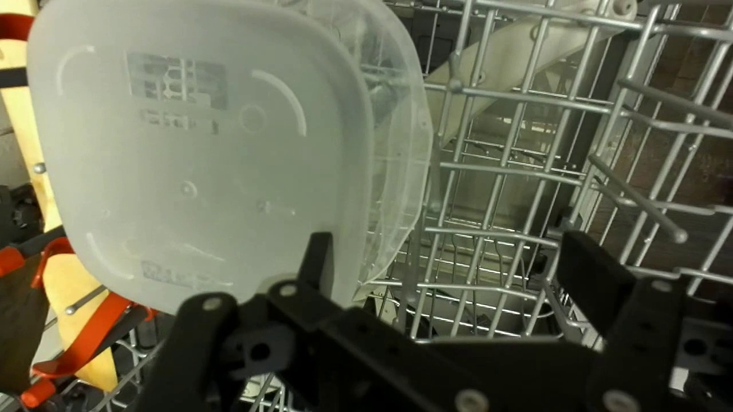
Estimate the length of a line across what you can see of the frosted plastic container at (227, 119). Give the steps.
Physical size ≈ 16.4 cm
Edges: (44, 156), (428, 156)
Apparent size = 428 - 44 = 384 px
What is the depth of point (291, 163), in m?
0.156
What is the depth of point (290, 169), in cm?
15.7
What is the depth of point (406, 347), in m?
0.086
